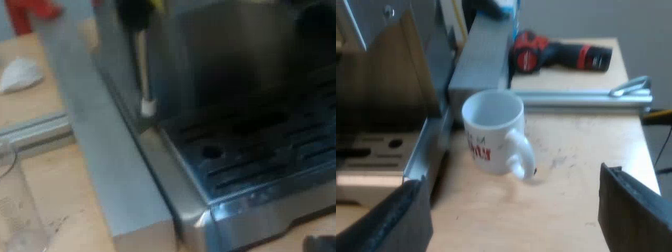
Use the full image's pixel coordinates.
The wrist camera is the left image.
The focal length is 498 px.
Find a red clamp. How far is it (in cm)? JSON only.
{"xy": [28, 0], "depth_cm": 66.8}
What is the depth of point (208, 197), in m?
0.400
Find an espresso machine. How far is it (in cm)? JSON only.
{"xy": [255, 53], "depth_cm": 46.0}
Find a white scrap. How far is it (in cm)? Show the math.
Pixel: (20, 77)
Edges: (12, 61), (23, 90)
Size in pixels = √((23 - 12)² + (90 - 61)²) = 31 px
Real size ≈ 3.8 cm
Depth = focal length · real size / size in pixels = 498 · 3.8 / 31 = 61.0 cm
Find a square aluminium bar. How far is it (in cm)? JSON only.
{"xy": [107, 135], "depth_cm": 47.7}
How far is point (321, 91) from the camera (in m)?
0.473
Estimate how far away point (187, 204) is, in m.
0.402
